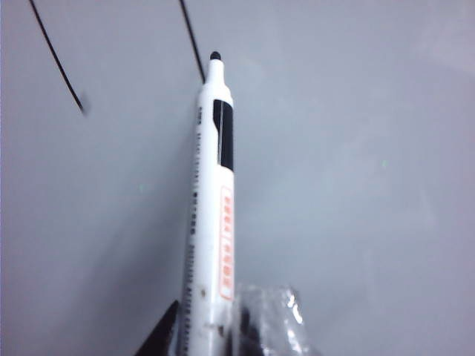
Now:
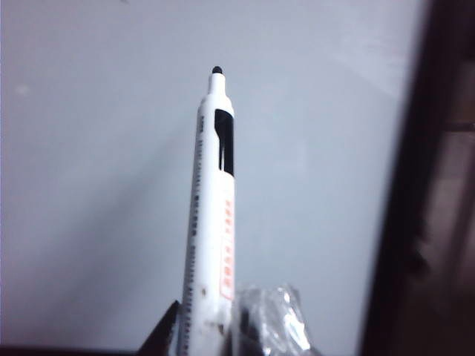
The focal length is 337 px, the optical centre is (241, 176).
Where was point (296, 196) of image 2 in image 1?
out of view
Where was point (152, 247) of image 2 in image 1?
out of view
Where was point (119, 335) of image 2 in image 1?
out of view
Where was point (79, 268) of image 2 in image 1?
out of view
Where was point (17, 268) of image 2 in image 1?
out of view
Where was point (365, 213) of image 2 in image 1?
out of view
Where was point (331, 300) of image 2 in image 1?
out of view
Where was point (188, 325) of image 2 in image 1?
on the gripper
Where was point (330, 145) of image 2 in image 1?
out of view
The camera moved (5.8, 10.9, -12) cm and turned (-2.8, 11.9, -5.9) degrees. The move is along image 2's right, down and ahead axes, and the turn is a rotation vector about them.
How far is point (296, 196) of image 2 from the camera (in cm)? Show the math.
Same point in image 1: out of view, so can't triangulate
Estimated depth ≈ 35.8 cm
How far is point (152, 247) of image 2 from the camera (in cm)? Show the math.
Same point in image 1: out of view, so can't triangulate
Estimated depth ≈ 41.2 cm
